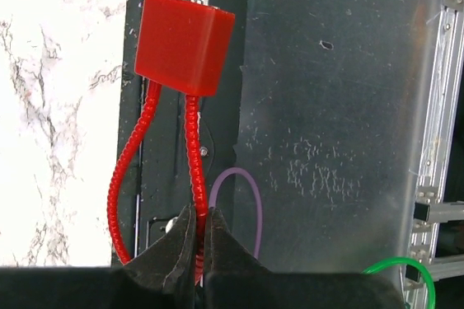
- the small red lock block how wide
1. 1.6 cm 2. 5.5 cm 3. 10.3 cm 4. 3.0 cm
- 4
